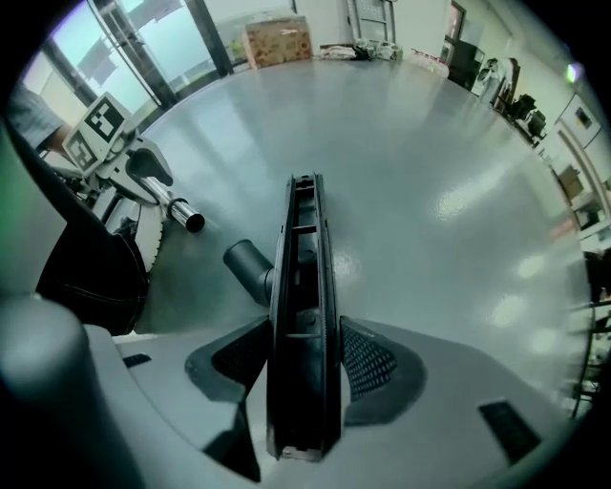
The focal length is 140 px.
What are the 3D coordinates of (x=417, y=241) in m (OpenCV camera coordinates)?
(0.138, -0.005, 0.148)

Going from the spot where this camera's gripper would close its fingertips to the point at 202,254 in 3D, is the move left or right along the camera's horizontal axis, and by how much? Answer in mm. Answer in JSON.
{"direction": "left", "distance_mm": 141}

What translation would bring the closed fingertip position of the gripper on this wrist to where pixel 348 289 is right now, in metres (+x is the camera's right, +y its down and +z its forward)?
(0.054, -0.007, 0.036)

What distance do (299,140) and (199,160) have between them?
254 millimetres

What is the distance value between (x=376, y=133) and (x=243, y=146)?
0.901 feet

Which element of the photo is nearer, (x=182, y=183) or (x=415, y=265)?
(x=415, y=265)

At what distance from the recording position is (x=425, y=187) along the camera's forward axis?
0.170 m

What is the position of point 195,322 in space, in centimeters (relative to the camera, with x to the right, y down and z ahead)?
(-14.6, 10.3, 15.3)

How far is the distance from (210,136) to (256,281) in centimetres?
46.7

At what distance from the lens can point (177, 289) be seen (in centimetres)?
17.6

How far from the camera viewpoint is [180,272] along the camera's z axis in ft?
0.612

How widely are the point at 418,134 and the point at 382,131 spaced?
0.090 metres

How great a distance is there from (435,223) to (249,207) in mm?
259

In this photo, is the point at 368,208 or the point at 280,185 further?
the point at 280,185

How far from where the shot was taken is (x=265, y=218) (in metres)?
0.188

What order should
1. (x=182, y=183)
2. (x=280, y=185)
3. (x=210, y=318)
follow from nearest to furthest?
(x=210, y=318) < (x=280, y=185) < (x=182, y=183)

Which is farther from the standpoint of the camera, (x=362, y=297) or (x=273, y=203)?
(x=273, y=203)

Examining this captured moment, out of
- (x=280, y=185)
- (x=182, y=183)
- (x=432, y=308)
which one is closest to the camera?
(x=432, y=308)

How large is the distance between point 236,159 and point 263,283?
0.258 meters

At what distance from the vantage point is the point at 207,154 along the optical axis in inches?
11.14

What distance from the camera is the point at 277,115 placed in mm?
298

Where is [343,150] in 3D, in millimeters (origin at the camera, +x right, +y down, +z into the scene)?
(67, -161, 214)

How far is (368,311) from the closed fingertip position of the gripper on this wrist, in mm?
78

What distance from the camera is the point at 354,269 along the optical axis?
0.148 meters

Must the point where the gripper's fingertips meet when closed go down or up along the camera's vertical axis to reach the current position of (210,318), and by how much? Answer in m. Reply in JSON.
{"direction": "down", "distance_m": 0.040}

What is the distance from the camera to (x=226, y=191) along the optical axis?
220 millimetres

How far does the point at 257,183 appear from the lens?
214mm
